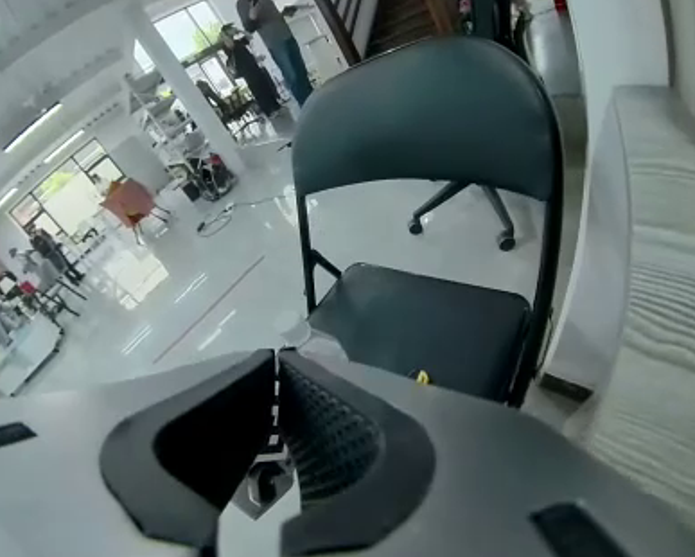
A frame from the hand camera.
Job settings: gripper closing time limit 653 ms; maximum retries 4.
how far away is the office chair near (478, 205) from the camera in this shot
No need to be exact. About 114 centimetres
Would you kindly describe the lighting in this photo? The room is brightly lit, with daylight from the windows and reflections on the shiny floor.
Estimate how far from the lens the spot at (415, 24) is. No need to be exact. About 242 centimetres
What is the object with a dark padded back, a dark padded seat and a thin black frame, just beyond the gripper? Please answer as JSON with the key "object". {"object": "folding chair"}
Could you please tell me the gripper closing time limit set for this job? The gripper closing time limit is 653 ms.
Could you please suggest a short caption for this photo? Gripper facing a chair in a bright workspace
